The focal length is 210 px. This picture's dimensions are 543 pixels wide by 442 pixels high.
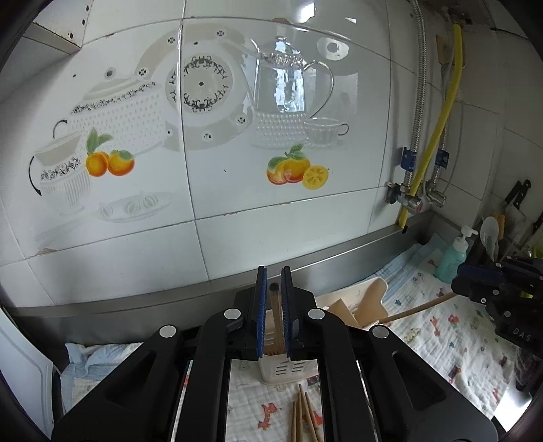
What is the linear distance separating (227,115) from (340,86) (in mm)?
166

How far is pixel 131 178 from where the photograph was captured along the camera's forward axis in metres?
0.195

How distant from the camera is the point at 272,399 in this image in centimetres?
23.0

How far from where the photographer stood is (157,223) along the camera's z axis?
23.5 centimetres

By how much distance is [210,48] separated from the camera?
0.532 feet

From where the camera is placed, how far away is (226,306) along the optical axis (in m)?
0.311

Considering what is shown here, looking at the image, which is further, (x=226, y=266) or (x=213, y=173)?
(x=226, y=266)

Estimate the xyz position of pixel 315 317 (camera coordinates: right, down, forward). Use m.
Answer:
(0.015, 0.036, 0.070)

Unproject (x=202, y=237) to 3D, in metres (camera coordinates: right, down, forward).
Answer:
(-0.096, 0.024, 0.270)

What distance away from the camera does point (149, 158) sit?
195 mm

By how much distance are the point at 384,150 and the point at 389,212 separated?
161 mm

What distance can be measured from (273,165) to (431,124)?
1.389 feet

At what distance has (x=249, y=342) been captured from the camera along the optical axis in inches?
2.46

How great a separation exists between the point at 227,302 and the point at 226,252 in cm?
8.3

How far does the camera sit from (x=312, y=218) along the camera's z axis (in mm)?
336

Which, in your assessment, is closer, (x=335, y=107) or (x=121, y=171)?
(x=121, y=171)

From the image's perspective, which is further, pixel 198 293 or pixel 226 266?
pixel 226 266

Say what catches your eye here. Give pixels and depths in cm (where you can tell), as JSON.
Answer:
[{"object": "single chopstick", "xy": [276, 320]}, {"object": "wooden spatula", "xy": [370, 299], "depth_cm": 28.0}]
